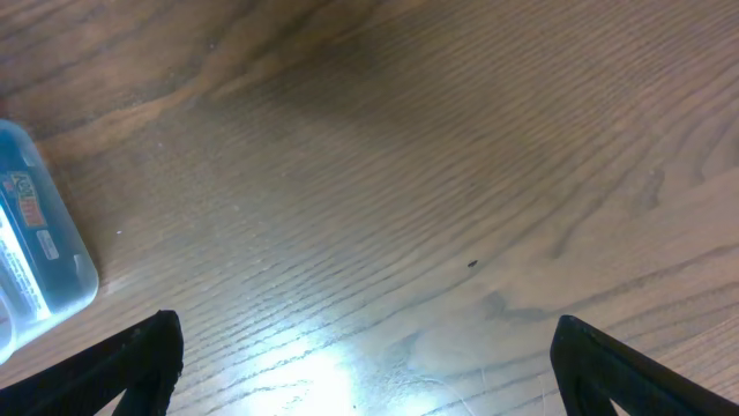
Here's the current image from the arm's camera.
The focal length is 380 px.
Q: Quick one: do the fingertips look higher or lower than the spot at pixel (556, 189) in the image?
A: lower
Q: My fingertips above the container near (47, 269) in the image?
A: no
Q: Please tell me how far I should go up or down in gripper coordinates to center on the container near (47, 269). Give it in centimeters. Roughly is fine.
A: down 4 cm
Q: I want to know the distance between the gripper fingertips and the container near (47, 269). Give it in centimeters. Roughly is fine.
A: approximately 18 cm
